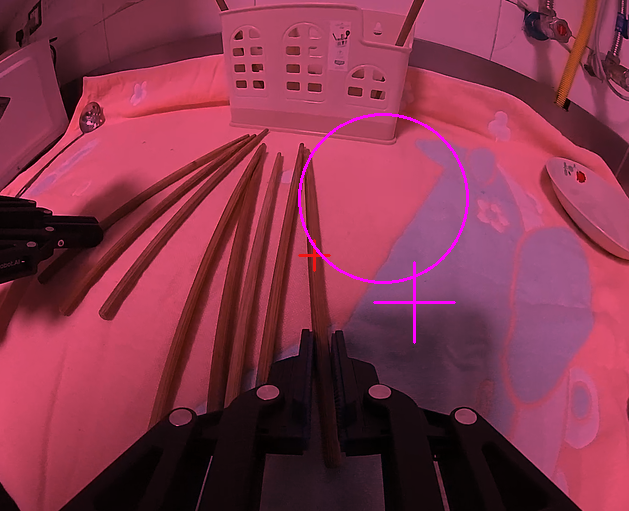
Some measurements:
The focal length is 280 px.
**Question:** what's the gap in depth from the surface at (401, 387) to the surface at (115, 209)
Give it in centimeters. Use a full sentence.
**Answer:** The difference in camera distance, the surface at (115, 209) minus the surface at (401, 387), is 8.3 centimetres.

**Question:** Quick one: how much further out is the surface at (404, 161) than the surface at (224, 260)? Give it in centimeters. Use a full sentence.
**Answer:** In this image, the surface at (404, 161) is behind the surface at (224, 260) by roughly 8.9 centimetres.

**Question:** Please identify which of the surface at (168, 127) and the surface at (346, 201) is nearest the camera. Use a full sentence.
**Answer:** For the surface at (168, 127) versus the surface at (346, 201), closer to the camera is the surface at (346, 201).

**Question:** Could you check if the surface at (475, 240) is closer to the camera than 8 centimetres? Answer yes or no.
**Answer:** no

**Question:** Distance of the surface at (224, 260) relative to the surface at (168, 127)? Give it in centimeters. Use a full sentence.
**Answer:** The Euclidean distance from the surface at (168, 127) to the surface at (224, 260) measures 26.5 centimetres.

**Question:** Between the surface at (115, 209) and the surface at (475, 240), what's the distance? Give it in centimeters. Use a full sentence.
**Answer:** The segment joining the surface at (115, 209) and the surface at (475, 240) has a length of 28.8 centimetres.

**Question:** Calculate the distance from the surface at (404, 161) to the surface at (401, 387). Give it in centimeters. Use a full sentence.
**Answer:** The straight-line distance between the surface at (404, 161) and the surface at (401, 387) is 20.7 centimetres.

